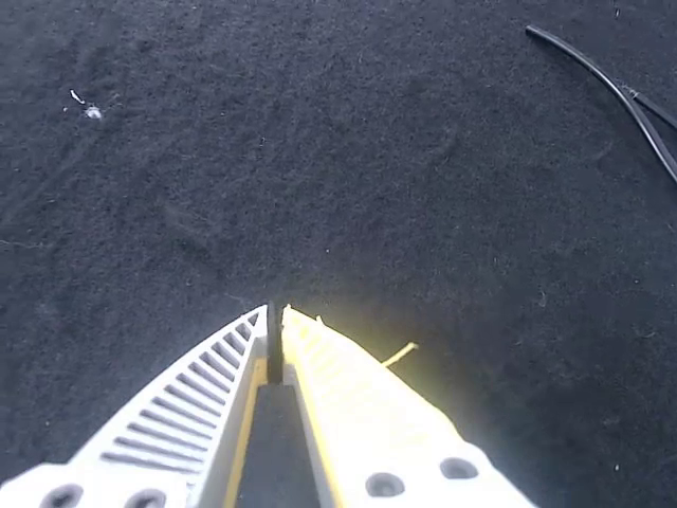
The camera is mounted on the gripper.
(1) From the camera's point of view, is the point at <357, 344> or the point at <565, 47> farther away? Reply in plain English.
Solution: The farther one is the point at <565, 47>.
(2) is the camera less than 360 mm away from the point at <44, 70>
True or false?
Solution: True
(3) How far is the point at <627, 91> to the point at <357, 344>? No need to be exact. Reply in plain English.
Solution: Approximately 162 mm.
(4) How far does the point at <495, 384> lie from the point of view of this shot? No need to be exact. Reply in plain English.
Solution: Somewhere near 157 mm.
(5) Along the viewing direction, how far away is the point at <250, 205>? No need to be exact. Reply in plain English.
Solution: Estimated at 184 mm.
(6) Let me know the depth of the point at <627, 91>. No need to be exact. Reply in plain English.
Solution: Roughly 208 mm from the viewpoint.
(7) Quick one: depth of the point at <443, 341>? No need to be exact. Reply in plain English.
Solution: The camera is 163 mm from the point at <443, 341>.
